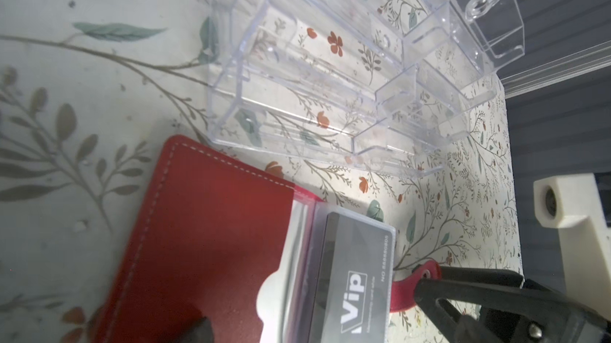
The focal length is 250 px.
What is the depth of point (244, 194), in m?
0.113
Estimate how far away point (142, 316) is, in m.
0.086
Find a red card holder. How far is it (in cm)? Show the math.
Position in the image: (202, 257)
Edge pixels: (119, 269), (260, 320)
Size in pixels = √((260 - 119)² + (320 - 269)²) = 150 px
Physical size ≈ 5.9 cm
Depth = focal length · physical size / size in pixels = 250 · 5.9 / 150 = 9.8 cm
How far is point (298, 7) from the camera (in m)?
0.160
